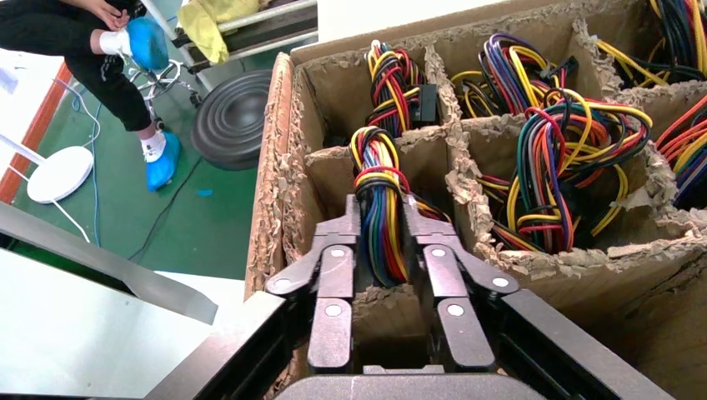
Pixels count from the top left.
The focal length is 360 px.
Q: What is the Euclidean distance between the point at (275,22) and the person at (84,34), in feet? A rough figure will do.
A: 2 feet.
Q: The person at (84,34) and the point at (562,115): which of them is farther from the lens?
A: The person at (84,34).
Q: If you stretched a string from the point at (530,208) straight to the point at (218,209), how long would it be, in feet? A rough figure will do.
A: 5 feet.
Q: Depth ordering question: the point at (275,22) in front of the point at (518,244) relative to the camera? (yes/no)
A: No.
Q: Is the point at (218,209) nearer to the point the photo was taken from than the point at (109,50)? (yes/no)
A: No.
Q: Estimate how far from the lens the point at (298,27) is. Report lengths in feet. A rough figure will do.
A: 4 feet.
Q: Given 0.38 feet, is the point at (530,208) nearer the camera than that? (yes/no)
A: No.
